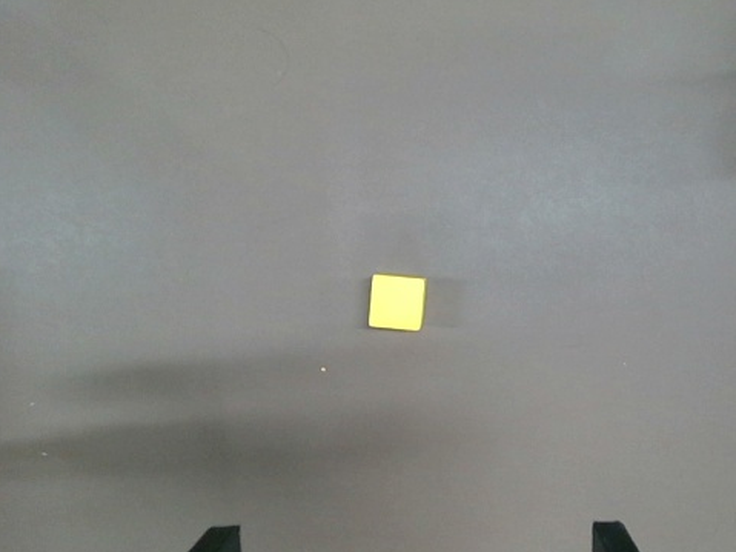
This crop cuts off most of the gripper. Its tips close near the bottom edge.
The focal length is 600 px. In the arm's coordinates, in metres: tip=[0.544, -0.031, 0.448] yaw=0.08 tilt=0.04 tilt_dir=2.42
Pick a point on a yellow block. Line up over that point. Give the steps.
Yellow block: pixel (397, 308)
Where the gripper would land: (456, 338)
Error right in the image: about -0.052 m
Error up in the image: about 0.036 m
Image right, in the arm's axes = (cos(yaw), sin(yaw)) = (cos(0.08), sin(0.08)) = (0.997, 0.080)
Image up, in the arm's axes = (-sin(yaw), cos(yaw)) = (-0.080, 0.997)
Move = error right * image right + error up * image up = -0.052 * (0.997, 0.080) + 0.036 * (-0.080, 0.997) = (-0.055, 0.032) m
New position = tip + move = (0.544, -0.031) + (-0.055, 0.032) = (0.489, 0.001) m
Length of the move = sqrt((-0.055)^2 + 0.032^2) = 0.064 m
Lined up to begin with (within 0.02 m)? 0.064 >= 0.02, so no
